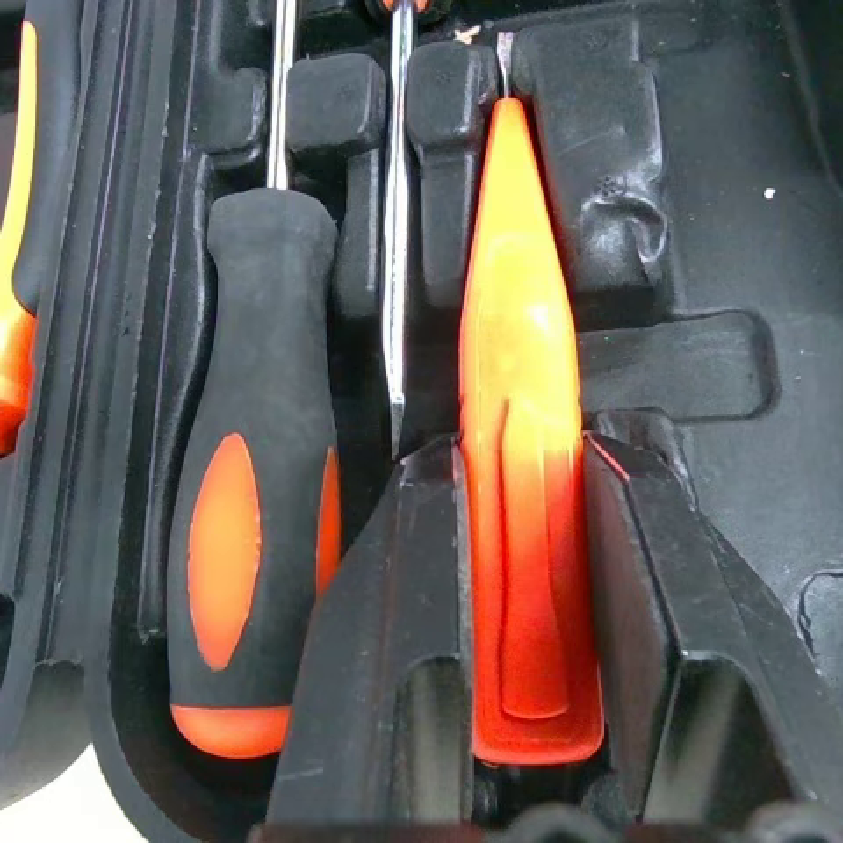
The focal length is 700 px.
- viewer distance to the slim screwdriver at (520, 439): 9 centimetres
